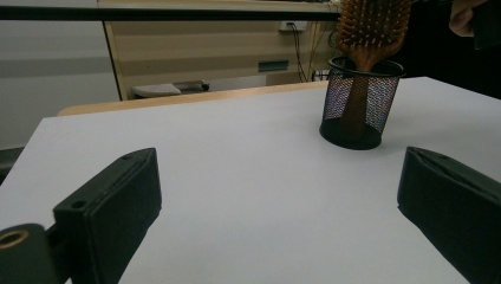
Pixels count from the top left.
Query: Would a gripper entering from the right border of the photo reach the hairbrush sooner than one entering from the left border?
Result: yes
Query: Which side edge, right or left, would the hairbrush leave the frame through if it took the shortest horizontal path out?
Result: right
